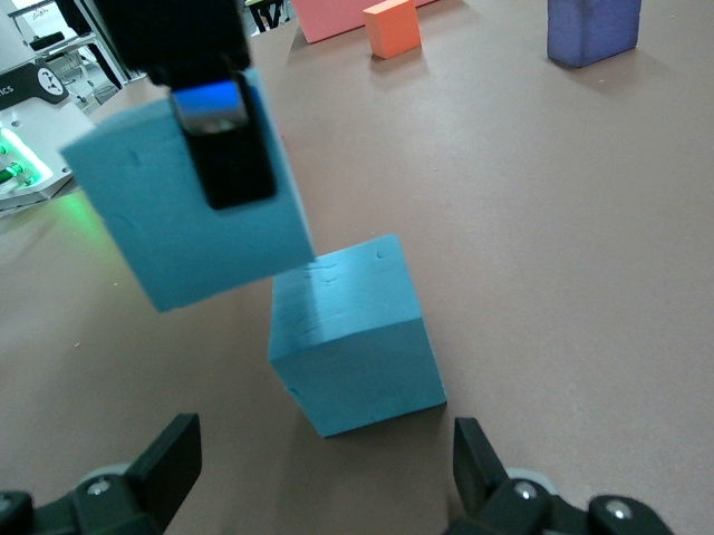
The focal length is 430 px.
### Can you tell how much farther the camera is from the spot at 587,210 than from the spot at 497,440? No need to be exact.
9 centimeters.

### Along the viewing direction, how far away is the spot at 643,292? No need to be exact.
21 centimeters.

### Does the spot at 273,408 appear closer to the camera than the spot at 22,285 in this picture?
Yes.

